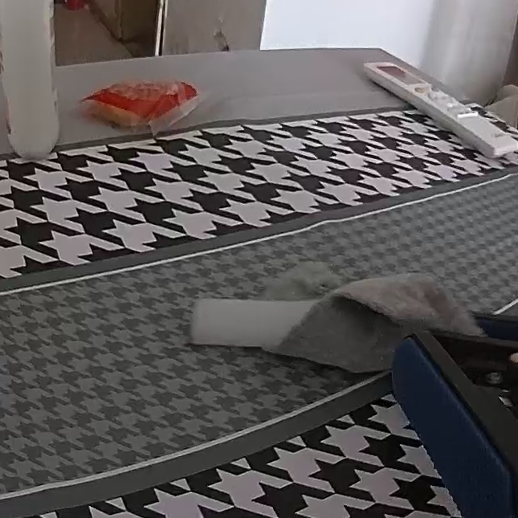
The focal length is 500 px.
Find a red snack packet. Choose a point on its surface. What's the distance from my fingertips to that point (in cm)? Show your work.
Where the fingertips would meet: at (186, 321), depth ≈ 13.1 cm
Red snack packet: at (136, 107), depth ≈ 36.8 cm
Forward = object depth - fingertip depth = 36.8 - 13.1 = 23.7 cm
Right of the fingertips ≈ -3.8 cm
Down from the fingertips ≈ -9.9 cm
Straight-line distance = sqrt(forward^2 + right^2 + down^2) = sqrt(23.7^2 + (-3.8)^2 + (-9.9)^2) = 26.0 cm
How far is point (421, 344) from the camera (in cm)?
10.1
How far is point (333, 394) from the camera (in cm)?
19.6
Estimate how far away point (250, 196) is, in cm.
31.5
